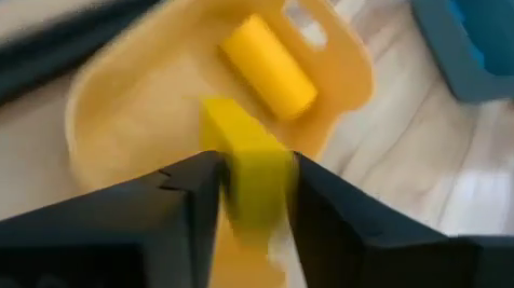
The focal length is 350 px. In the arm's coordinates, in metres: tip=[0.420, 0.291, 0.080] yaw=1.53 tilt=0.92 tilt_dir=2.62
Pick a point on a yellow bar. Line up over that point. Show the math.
Yellow bar: pixel (240, 131)
Spot straight below the gripper: (160, 203)
Offset right in the picture ≈ -0.004 m
Offset up in the picture ≈ 0.011 m
Picture right, in the arm's axes = (cos(yaw), sin(yaw)) = (cos(1.53), sin(1.53)) = (0.041, 0.999)
Picture up, in the arm's axes = (-sin(yaw), cos(yaw)) = (-0.999, 0.041)
Move = offset right * picture right + offset up * picture up = -0.004 * (0.041, 0.999) + 0.011 * (-0.999, 0.041) = (-0.011, -0.004) m
Goal = tip + move = (0.420, 0.291) + (-0.011, -0.004) = (0.409, 0.287) m
Distance to move = sqrt((-0.011)^2 + (-0.004)^2) = 0.012 m
Lined up before moving (within 0.02 m)? 0.012 < 0.02, so yes
